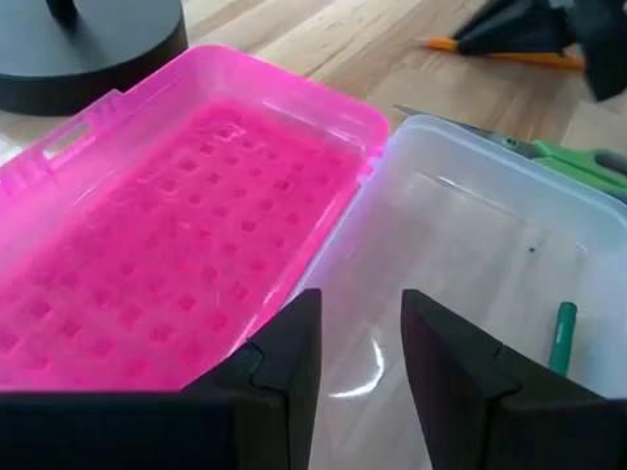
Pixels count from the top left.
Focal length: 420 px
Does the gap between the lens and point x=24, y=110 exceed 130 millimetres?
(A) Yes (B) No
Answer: (A) Yes
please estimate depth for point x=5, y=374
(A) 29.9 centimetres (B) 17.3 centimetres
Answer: (B) 17.3 centimetres
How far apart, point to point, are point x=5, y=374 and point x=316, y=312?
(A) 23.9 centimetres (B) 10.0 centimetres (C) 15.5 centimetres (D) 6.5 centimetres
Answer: (C) 15.5 centimetres
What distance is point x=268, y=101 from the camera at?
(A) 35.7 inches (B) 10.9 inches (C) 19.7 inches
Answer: (B) 10.9 inches
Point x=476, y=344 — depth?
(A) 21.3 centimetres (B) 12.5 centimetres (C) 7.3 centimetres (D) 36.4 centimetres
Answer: (C) 7.3 centimetres
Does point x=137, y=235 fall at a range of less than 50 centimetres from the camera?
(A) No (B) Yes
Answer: (B) Yes
